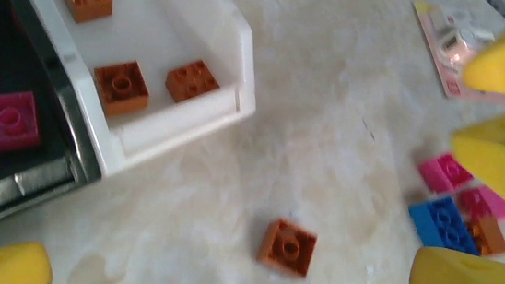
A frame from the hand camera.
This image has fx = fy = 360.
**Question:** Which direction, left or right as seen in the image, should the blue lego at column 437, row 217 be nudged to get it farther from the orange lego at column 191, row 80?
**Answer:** Right

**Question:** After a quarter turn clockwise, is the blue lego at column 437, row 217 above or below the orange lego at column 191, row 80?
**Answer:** Below

